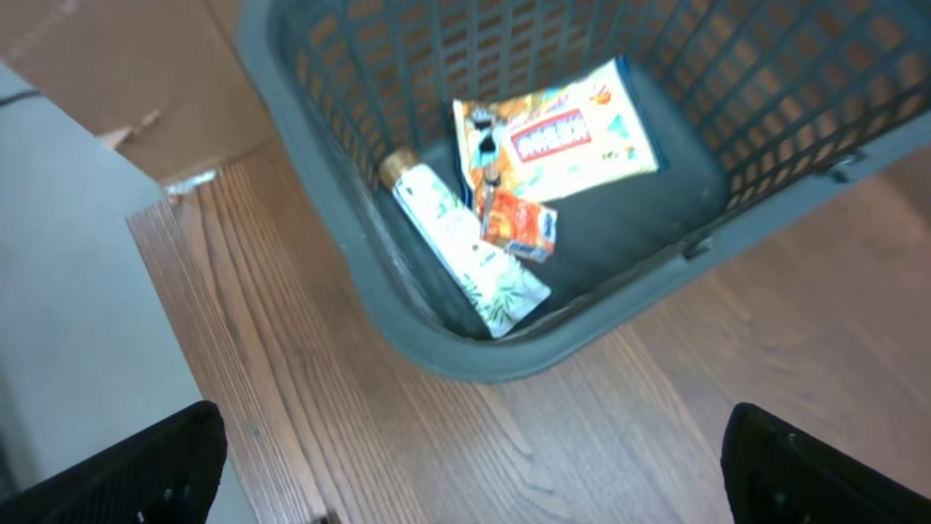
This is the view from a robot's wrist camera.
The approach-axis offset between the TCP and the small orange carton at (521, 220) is 373 millimeters.
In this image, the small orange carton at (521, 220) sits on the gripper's right.
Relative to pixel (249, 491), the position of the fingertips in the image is higher.
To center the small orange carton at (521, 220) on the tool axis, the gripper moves 54 millimeters right and 98 millimeters down.
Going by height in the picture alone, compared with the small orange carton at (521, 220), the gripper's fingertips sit lower.
